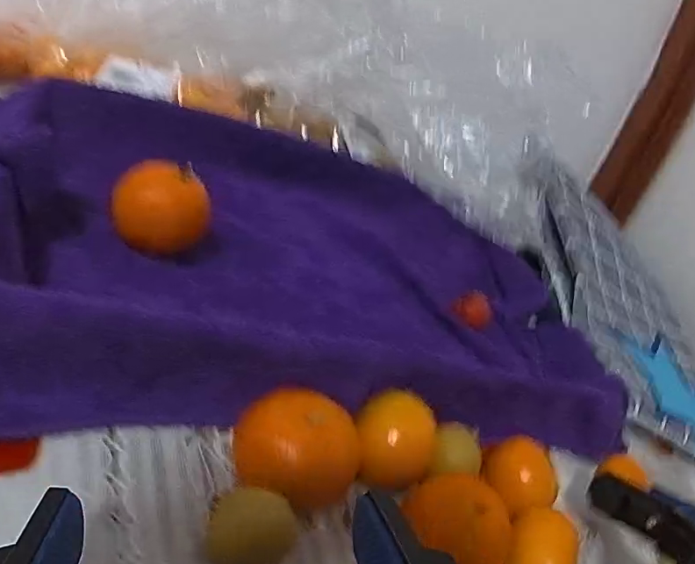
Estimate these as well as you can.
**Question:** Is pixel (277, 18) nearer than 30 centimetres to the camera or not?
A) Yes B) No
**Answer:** B)

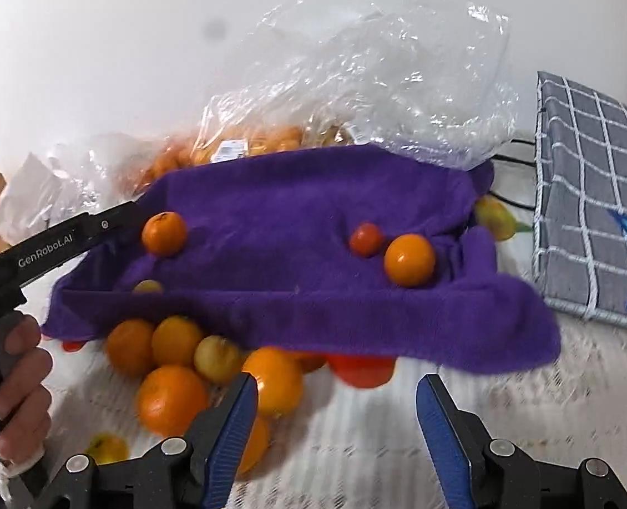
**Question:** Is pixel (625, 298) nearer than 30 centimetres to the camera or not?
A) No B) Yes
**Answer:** B)

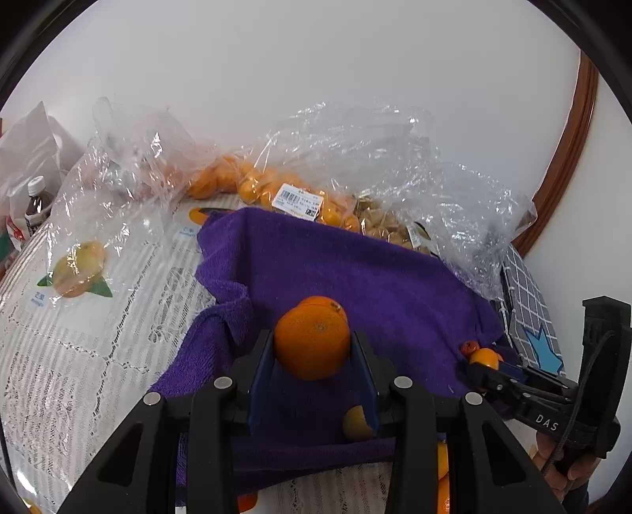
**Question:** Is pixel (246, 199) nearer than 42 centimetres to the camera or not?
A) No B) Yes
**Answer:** B)

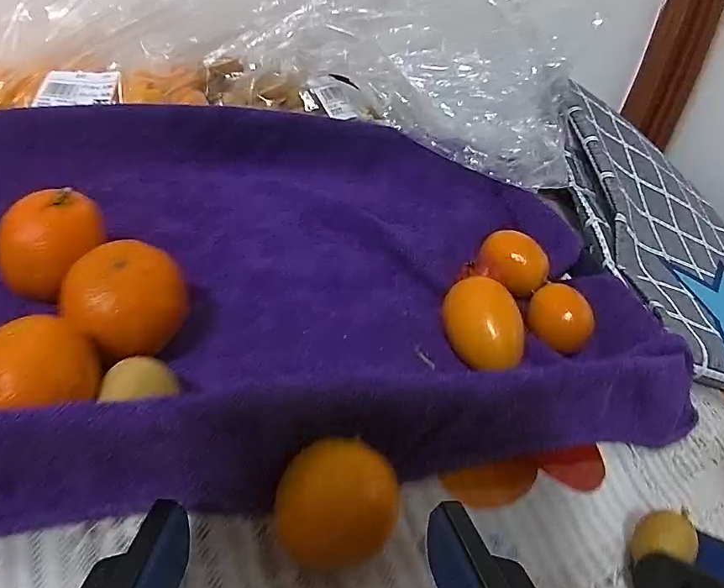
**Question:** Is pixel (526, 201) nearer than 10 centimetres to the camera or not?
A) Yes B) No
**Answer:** B)

